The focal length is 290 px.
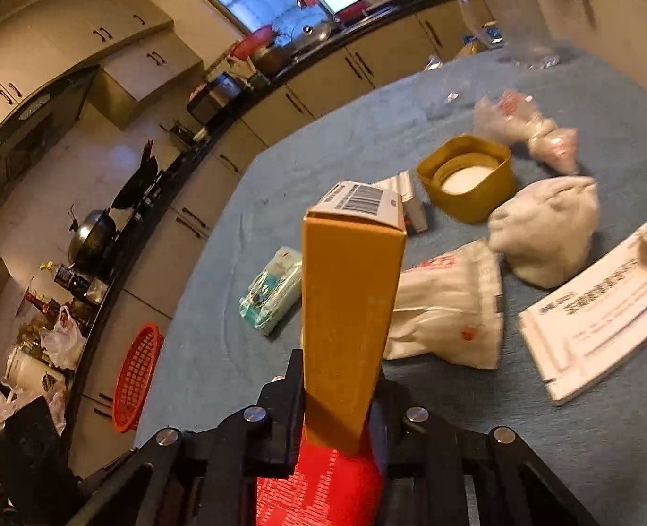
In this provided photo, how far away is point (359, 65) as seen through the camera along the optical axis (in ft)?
3.730

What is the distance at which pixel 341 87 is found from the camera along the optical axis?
1.246 m

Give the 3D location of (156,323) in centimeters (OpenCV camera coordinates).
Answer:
(-59.6, 20.3, 89.2)

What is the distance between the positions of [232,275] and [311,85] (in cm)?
128.8

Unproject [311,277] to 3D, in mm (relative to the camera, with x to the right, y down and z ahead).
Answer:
(-3, 3, 71)

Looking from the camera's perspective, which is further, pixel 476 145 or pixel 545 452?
pixel 476 145

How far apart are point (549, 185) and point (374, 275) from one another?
12.6cm

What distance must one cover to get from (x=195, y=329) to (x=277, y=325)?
152 mm

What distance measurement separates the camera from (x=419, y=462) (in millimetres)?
59

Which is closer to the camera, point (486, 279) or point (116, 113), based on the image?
point (486, 279)

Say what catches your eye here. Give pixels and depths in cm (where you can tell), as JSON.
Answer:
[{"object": "tall orange carton", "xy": [353, 316], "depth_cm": 7.3}, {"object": "red mesh basket", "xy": [137, 377]}, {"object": "blurred printed envelope", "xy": [606, 306]}, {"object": "yellow lid", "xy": [469, 176], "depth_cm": 21.0}, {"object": "white mailer bag", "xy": [450, 309], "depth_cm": 14.0}]

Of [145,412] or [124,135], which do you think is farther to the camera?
[124,135]

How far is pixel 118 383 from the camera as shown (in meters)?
0.434

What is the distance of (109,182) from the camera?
126.4 cm

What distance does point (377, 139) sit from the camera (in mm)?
343

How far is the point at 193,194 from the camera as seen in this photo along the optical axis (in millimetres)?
1147

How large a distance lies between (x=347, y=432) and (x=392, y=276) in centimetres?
6.9

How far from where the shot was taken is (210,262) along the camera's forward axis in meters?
0.424
